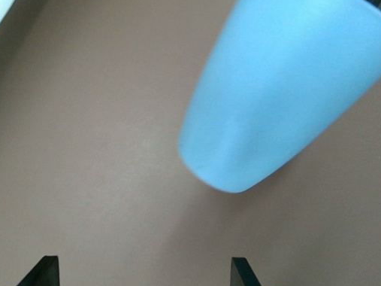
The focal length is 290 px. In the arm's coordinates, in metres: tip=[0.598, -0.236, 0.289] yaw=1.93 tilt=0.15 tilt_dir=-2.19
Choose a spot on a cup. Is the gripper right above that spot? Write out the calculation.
Cup: at (275, 81)
Spot straight below the gripper: (174, 198)
Gap right in the picture ~ 0.082 m
Gap up in the picture ~ 0.106 m
Picture right, in the arm's axes = (cos(yaw), sin(yaw)) = (cos(1.93), sin(1.93)) = (-0.352, 0.936)
Picture up, in the arm's axes = (-sin(yaw), cos(yaw)) = (-0.936, -0.352)
Move = gap right * picture right + gap up * picture up = 0.082 * (-0.352, 0.936) + 0.106 * (-0.936, -0.352) = (-0.128, 0.039) m
Goal = tip + move = (0.598, -0.236) + (-0.128, 0.039) = (0.470, -0.197) m
Length of the move = sqrt((-0.128)**2 + 0.039**2) = 0.134 m
Lined up (within 0.02 m)? 0.134 >= 0.02, so no
